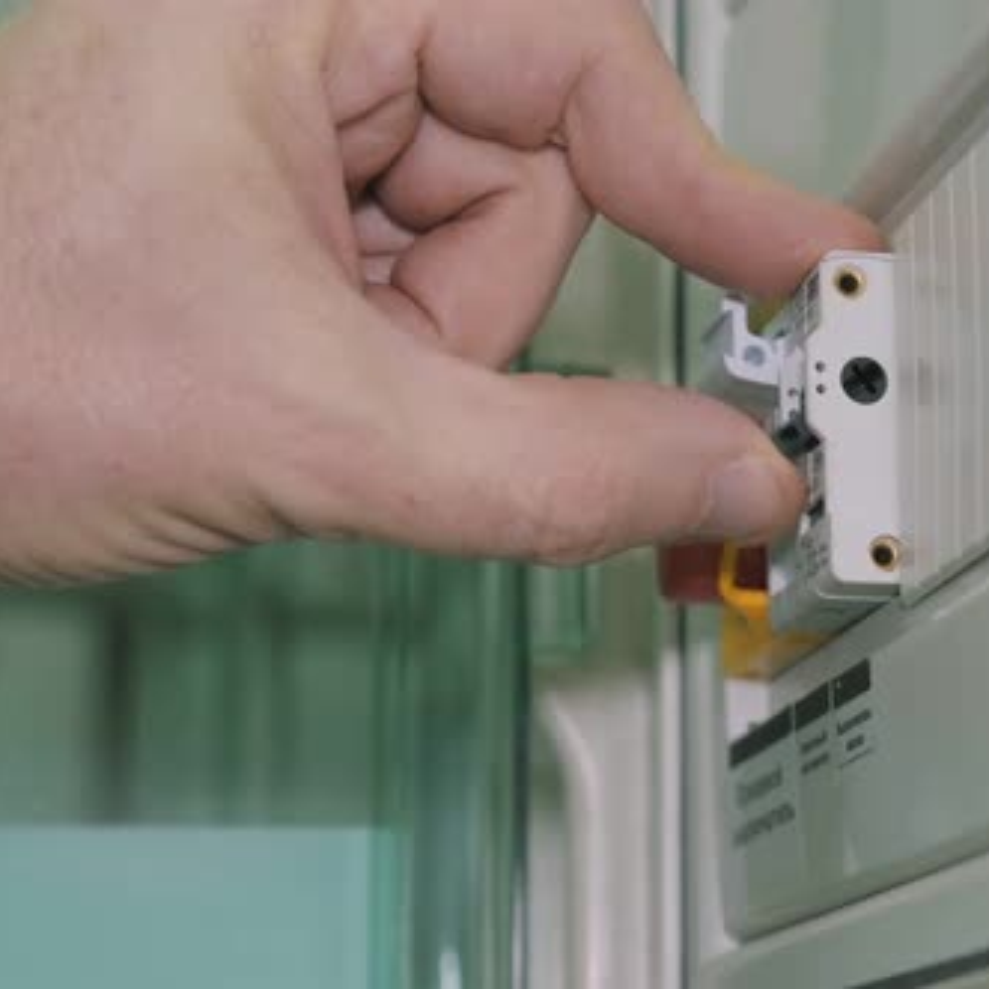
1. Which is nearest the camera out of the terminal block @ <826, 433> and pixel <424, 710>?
The terminal block @ <826, 433>.
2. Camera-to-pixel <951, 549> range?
About 40.9 cm.
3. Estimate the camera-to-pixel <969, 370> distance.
I'd say 40.7 cm.
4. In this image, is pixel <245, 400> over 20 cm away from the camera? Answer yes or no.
Yes.
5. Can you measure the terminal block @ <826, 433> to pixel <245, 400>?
9.0 cm or so.
